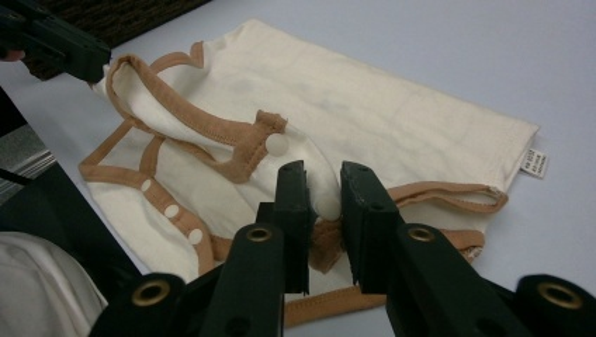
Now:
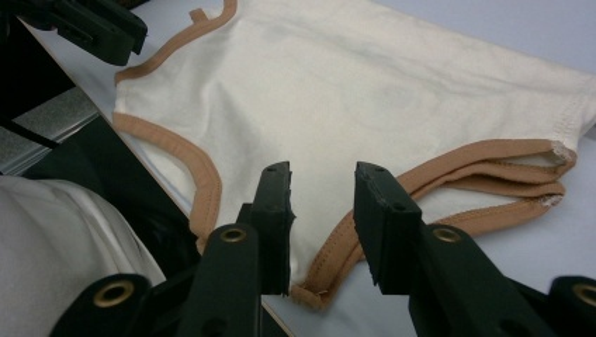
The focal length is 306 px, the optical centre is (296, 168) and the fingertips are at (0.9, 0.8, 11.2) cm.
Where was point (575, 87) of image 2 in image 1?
[503, 133]
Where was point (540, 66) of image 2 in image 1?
[474, 112]
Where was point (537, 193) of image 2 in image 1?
[464, 244]
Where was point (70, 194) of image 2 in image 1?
[28, 250]
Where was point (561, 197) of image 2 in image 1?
[481, 249]
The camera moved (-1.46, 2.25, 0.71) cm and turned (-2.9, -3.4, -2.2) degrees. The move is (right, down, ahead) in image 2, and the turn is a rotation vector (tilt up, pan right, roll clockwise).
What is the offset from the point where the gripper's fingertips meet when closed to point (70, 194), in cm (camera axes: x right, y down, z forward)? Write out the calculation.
In image 1: (28, 250)
Lens distortion: small
With the camera's turn undone = (28, 250) rotated by (2.9, 3.4, 2.2) degrees = (59, 221)
Disparity in y = 221 − 194 = 27 px
Pixels from centre = 221 − 168 = 53 px
Depth = (focal length × move down − pixels from centre × move ahead) / disparity = (306 × 2.25 − 53 × 0.71) / 27 = (688.5 − 37.63) / 27 = 650.87 / 27 = 24.1 cm
Right of the camera ≈ -18.0 cm
Down from the camera ≈ 2.0 cm
Offset = (right, down, depth) − fingertips = (-18.0, 2.0, 24.1) − (0.9, 0.8, 11.2) = (-18.9, 1.2, 12.9) cm
Between the fingers? no
